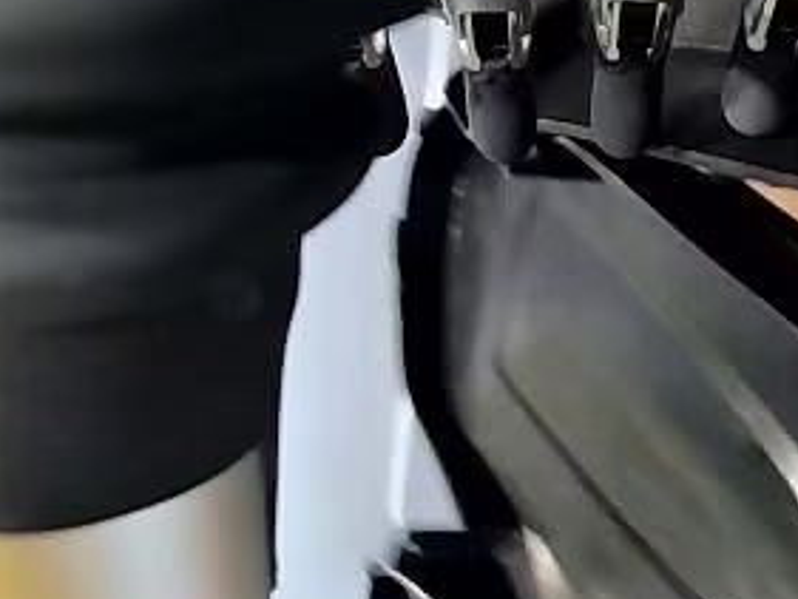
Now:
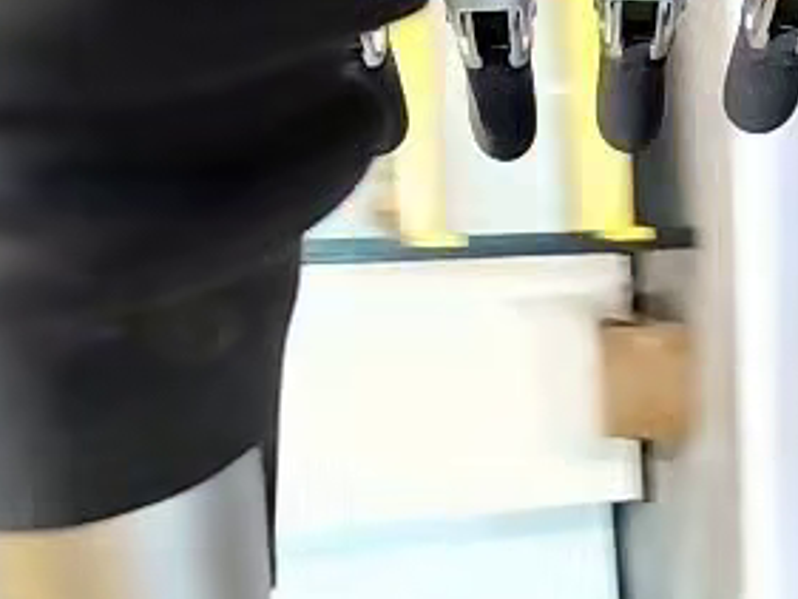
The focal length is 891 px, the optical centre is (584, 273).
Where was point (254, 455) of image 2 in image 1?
on the gripper
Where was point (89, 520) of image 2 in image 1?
on the gripper
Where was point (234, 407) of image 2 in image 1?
on the gripper
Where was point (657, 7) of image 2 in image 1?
on the gripper
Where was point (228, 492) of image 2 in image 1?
on the gripper
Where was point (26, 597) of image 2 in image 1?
on the gripper
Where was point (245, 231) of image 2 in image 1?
on the gripper
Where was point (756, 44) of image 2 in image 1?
on the gripper
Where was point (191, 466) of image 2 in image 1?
on the gripper
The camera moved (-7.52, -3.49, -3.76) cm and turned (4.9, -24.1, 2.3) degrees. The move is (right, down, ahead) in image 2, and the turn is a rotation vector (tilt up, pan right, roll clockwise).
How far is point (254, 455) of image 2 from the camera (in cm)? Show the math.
Same point in image 1: it moves with the camera, so can't triangulate
Depth ~ 7.1 cm
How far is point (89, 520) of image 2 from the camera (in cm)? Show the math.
Same point in image 1: it moves with the camera, so can't triangulate
Depth ~ 6.3 cm
